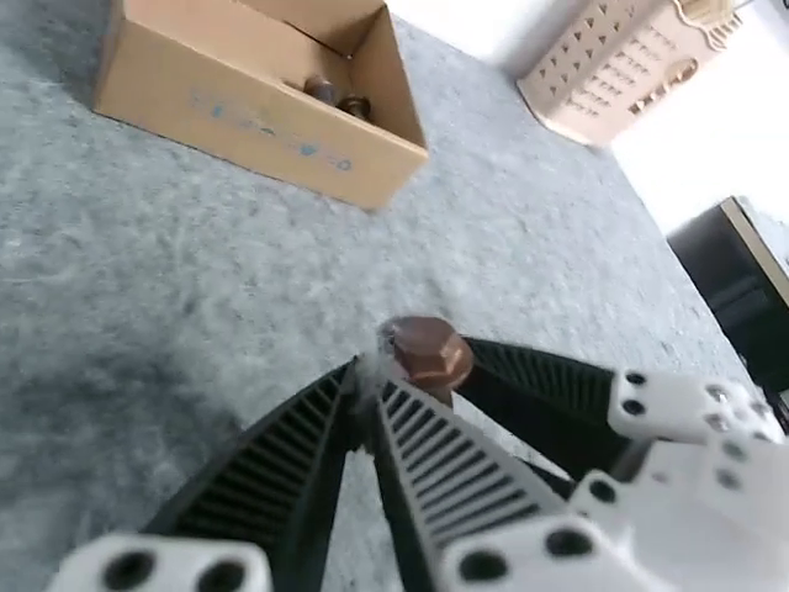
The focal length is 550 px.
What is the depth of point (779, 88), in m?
0.798
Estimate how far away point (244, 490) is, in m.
0.092
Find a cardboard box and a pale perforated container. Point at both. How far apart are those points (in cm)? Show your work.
Cardboard box: at (236, 109), depth: about 24.9 cm
Pale perforated container: at (615, 56), depth: about 55.0 cm
Gap in the image plane: about 32.6 cm
Depth gap = 55.0 - 24.9 = 30.1 cm
Distance = sqrt(gap in the image plane^2 + depth gap^2) = sqrt(32.6^2 + 30.1^2) = 44.4 cm
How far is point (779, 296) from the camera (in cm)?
108.4
